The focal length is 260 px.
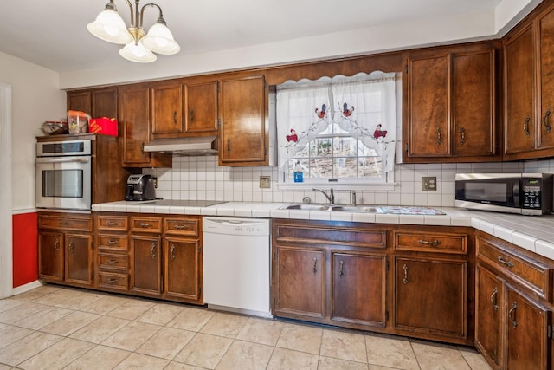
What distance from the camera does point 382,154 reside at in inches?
97.4

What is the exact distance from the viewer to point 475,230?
68.9 inches

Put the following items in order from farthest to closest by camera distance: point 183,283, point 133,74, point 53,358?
point 133,74
point 183,283
point 53,358

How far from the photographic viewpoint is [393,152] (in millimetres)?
2422

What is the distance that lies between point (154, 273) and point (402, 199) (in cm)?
240

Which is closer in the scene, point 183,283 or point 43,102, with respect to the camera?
point 183,283

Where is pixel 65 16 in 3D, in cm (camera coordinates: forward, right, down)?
(202, -161, -129)

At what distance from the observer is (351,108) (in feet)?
8.25

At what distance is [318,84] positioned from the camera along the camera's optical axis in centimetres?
258

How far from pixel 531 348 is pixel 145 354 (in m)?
2.14

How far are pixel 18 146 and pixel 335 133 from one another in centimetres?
320

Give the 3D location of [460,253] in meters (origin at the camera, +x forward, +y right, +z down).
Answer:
(1.78, 1.23, 0.46)

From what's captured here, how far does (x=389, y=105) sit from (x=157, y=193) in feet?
8.81

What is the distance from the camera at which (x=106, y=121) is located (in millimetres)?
2777

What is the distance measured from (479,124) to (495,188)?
517 mm

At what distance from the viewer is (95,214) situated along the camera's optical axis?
2.63 m

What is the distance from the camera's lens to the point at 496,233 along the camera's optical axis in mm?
1464

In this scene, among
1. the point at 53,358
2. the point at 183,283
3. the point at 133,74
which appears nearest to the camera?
the point at 53,358

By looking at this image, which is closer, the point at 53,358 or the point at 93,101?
the point at 53,358

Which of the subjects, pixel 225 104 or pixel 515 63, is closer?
pixel 515 63

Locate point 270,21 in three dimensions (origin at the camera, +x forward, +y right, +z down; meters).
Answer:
(2.09, -0.05, -1.29)

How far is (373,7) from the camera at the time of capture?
192cm

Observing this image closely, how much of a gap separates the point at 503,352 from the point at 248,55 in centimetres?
278
